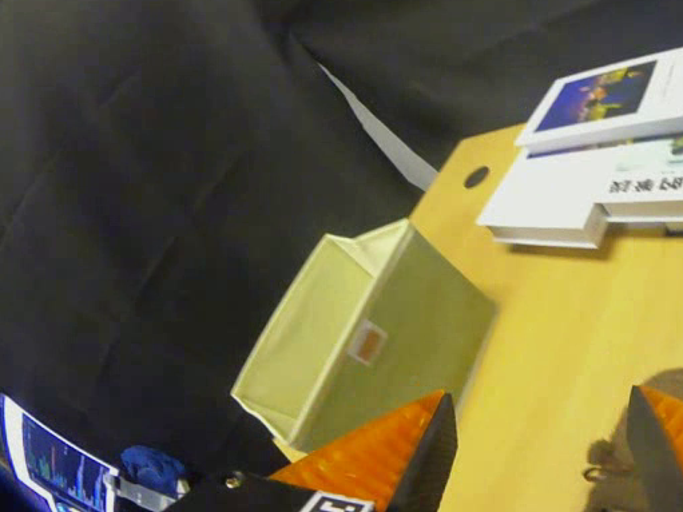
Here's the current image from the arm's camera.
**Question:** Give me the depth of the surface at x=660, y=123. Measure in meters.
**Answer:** 0.319 meters.

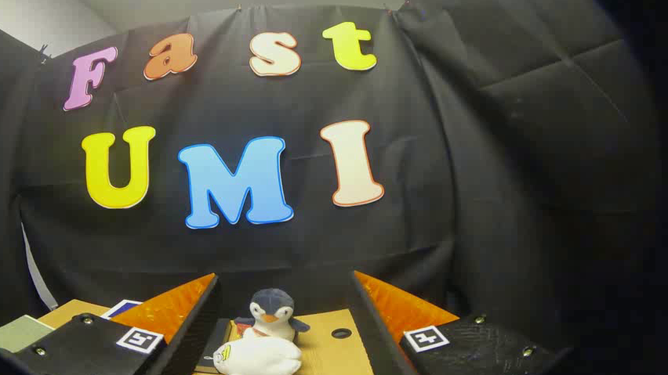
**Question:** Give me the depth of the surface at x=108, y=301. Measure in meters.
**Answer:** 0.582 meters.

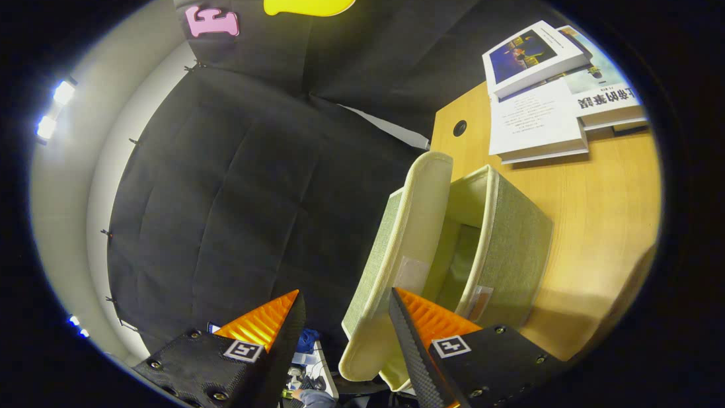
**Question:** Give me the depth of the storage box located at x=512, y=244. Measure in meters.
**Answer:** 0.134 meters.

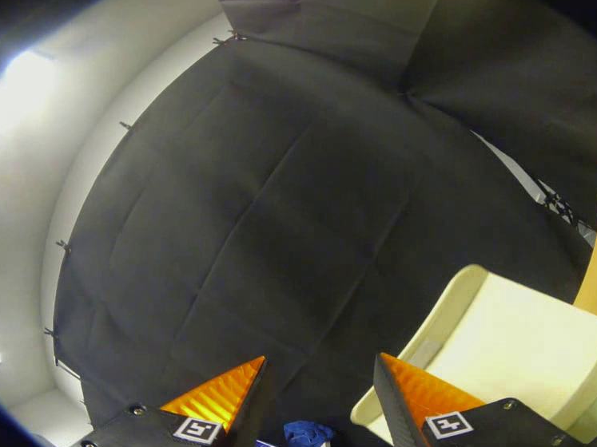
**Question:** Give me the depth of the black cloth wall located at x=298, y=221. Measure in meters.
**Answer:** 0.714 meters.

